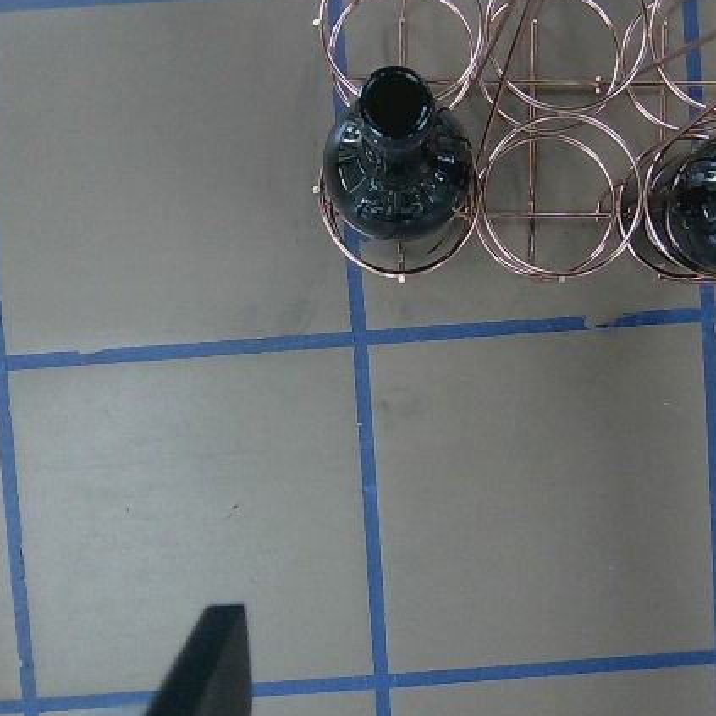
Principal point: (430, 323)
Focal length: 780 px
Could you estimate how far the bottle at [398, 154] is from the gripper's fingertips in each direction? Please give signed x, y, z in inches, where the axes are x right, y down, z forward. (-0.9, -4.9, 5.5)
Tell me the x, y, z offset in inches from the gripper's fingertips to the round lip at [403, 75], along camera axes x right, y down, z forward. (-0.8, -5.8, 4.5)
